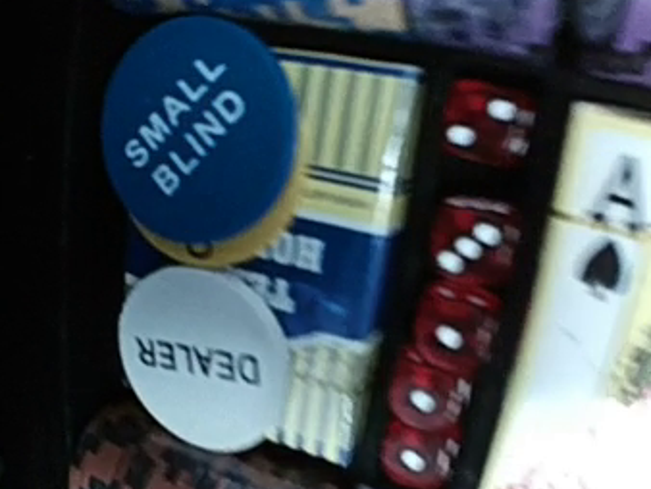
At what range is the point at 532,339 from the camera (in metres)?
0.123

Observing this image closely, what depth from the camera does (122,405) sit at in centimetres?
16.7

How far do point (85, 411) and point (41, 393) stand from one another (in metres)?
0.013

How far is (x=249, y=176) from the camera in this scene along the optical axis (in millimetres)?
130

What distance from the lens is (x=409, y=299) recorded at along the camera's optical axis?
139 millimetres

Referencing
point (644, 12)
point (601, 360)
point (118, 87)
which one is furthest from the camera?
point (118, 87)

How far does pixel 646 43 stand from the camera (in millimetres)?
94

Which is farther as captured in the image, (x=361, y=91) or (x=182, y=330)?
(x=182, y=330)

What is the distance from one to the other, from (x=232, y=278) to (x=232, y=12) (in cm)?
5.7

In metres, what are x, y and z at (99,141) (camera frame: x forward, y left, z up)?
(0.146, 0.053, 0.025)

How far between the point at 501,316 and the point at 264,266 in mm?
52

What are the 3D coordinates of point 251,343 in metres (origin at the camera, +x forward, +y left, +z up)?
(0.143, 0.017, -0.022)

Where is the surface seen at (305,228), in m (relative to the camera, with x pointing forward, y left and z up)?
(0.136, 0.004, 0.003)

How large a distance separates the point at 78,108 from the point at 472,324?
0.328ft

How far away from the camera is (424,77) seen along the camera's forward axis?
0.125 meters

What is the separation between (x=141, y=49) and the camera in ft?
0.441

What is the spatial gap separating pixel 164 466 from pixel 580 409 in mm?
99

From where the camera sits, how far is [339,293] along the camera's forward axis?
0.451ft

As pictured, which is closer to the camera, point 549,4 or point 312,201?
point 549,4

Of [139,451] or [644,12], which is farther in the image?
[139,451]

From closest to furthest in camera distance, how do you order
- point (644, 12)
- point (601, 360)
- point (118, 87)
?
point (644, 12) < point (601, 360) < point (118, 87)

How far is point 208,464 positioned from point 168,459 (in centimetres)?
1.1

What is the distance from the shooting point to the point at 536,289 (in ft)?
0.397
